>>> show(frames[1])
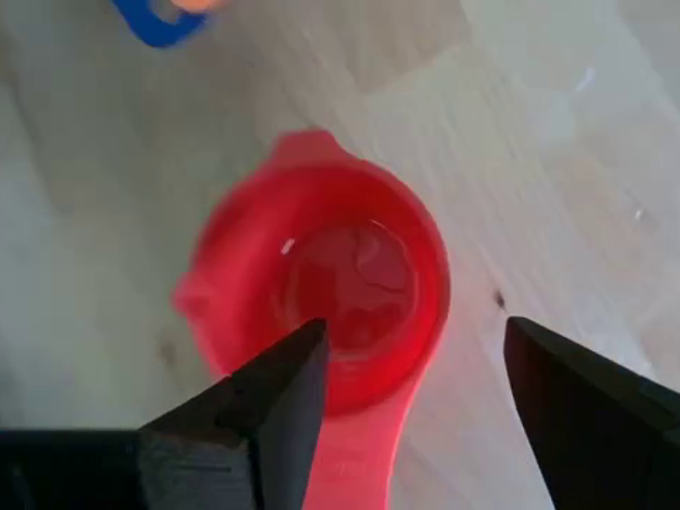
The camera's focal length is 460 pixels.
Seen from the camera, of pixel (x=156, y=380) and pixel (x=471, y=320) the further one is pixel (x=156, y=380).
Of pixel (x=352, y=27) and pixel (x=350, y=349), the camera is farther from pixel (x=352, y=27).
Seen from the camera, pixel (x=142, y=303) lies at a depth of 19.6 centimetres.
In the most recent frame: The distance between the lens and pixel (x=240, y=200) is 13.9 centimetres.
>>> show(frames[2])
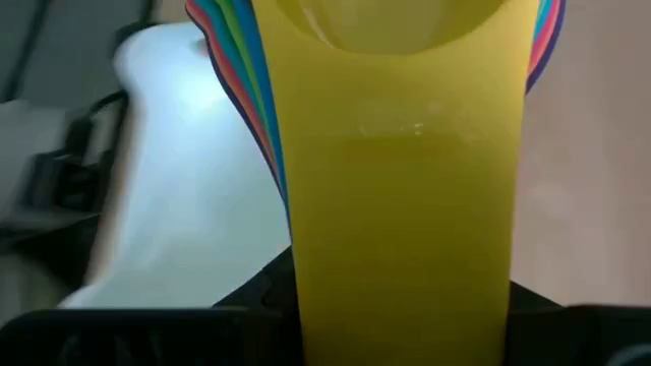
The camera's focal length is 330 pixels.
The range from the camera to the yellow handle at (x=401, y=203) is 5.4 centimetres.
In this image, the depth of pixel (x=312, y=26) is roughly 5.4 centimetres.
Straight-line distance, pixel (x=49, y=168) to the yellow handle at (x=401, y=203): 29.9 centimetres.
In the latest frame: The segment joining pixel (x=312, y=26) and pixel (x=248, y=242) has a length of 21.5 centimetres.
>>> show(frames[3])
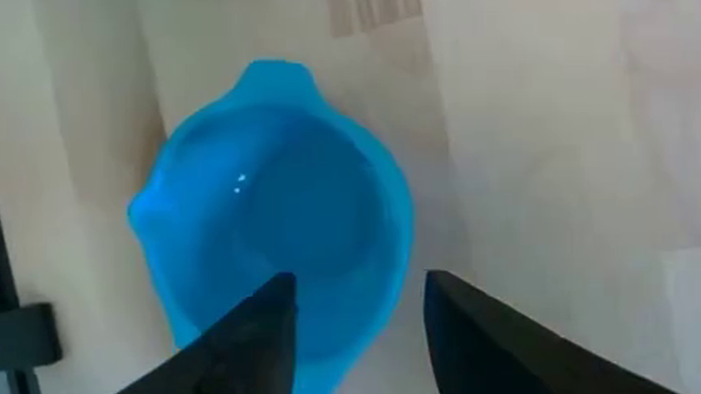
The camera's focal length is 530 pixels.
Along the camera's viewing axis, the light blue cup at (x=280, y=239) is 17.5 centimetres out.
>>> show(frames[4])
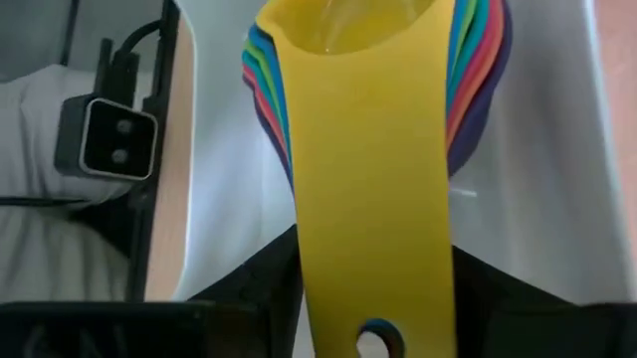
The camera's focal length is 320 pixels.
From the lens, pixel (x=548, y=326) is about 4.5 centimetres away.
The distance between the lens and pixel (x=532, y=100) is 14.5 centimetres.
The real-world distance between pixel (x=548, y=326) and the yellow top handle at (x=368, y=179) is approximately 3.8 centimetres.
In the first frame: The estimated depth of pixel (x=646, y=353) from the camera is 14.4 centimetres.
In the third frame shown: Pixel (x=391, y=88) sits 16.2 centimetres from the camera.
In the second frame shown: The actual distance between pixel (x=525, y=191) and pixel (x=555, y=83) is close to 8.0 centimetres.
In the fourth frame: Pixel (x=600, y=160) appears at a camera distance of 13.3 centimetres.
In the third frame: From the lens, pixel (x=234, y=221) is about 17.4 centimetres away.
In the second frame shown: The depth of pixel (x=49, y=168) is 25.1 centimetres.
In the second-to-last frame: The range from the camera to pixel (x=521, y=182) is 15.3 centimetres.
